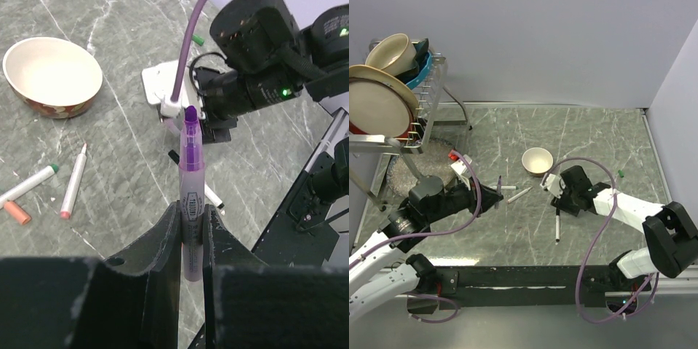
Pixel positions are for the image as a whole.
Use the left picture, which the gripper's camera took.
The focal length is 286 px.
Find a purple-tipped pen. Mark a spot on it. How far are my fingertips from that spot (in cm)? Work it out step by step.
Where the fingertips would meet: at (195, 210), depth ≈ 14.9 cm
Purple-tipped pen: at (191, 167), depth ≈ 11.4 cm
Ahead = object depth − fingertip depth = 11.4 − 14.9 = -3.5 cm
Right of the fingertips ≈ 0.0 cm
Down from the fingertips ≈ -2.1 cm
Distance = √(ahead² + right² + down²) = √((-3.5)² + 0.0² + (-2.1)²) = 4.1 cm
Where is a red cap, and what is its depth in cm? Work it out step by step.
Pixel: (17, 212)
Edges: (6, 202), (27, 222)
Span in pixels = √((27 − 6)² + (222 − 202)²) = 29 px
True span ≈ 3.4 cm
Depth = focal length × true span ÷ span in pixels = 286 × 3.4 ÷ 29 = 33.5 cm
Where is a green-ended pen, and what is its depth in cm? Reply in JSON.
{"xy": [19, 193], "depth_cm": 34.6}
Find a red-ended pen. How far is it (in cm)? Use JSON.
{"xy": [73, 190], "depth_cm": 37.1}
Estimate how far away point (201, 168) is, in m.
0.12
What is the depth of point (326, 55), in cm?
27.1
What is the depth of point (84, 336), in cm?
3.8
